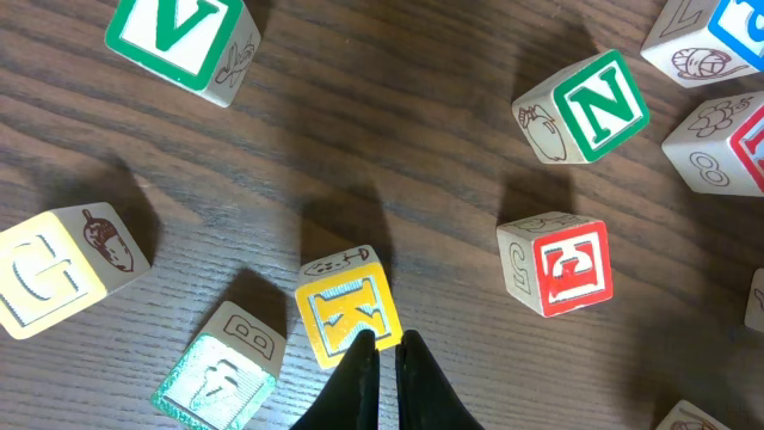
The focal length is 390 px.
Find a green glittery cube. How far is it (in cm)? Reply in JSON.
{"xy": [221, 376], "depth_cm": 12.5}
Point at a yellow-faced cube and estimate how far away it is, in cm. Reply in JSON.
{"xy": [346, 312], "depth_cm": 12.8}
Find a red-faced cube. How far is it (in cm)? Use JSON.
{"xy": [561, 263], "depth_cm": 13.8}
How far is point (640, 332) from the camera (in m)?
0.18
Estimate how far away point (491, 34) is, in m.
0.15
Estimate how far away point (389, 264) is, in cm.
16.0
